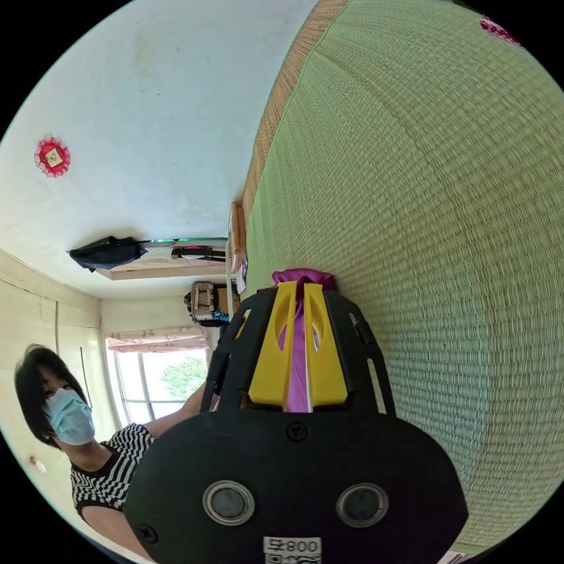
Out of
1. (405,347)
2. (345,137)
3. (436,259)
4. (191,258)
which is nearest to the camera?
(436,259)

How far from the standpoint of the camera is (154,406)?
8.358 feet

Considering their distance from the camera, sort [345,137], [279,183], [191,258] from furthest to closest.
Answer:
[191,258]
[279,183]
[345,137]

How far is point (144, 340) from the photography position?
2.570m

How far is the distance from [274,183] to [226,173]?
54.2 cm

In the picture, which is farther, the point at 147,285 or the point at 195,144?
the point at 147,285

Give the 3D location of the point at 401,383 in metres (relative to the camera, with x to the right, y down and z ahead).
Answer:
(0.097, 0.082, 0.116)

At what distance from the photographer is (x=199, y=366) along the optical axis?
2907 millimetres

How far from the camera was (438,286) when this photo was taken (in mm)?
92

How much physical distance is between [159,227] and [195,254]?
37.5cm

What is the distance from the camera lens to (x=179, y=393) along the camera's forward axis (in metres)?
2.726

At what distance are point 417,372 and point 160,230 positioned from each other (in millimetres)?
1553

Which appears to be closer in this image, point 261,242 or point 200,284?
point 261,242

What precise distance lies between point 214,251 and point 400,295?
4.992 feet

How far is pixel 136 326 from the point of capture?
263.0cm

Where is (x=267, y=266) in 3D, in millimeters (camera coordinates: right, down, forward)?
(-44, -46, 546)

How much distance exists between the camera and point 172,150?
2.020 feet

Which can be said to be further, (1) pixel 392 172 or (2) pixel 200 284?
(2) pixel 200 284

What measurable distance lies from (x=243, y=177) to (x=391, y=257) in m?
0.947

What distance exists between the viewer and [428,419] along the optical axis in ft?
0.278

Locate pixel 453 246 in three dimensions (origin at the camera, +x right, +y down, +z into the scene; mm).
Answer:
(103, -24, 81)

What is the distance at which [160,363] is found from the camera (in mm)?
2727

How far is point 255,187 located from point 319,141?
493mm
